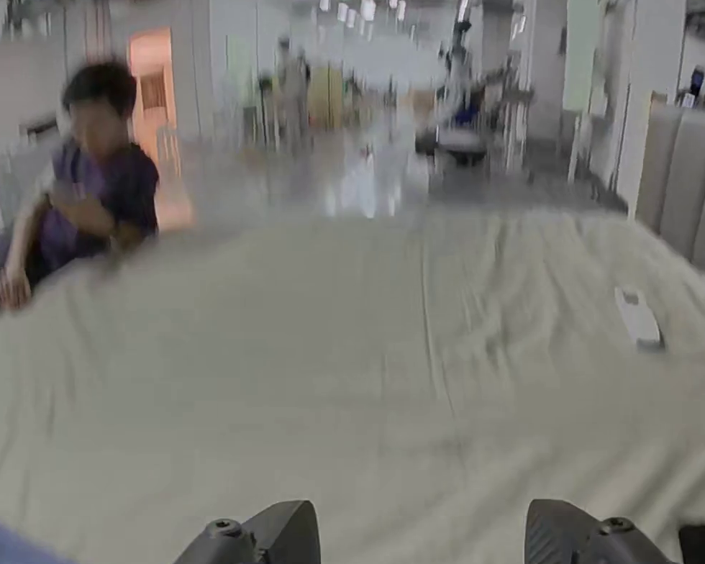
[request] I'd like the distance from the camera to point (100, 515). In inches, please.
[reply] Close to 14.6 in.
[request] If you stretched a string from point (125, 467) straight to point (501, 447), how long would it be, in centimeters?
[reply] ~48.1 cm
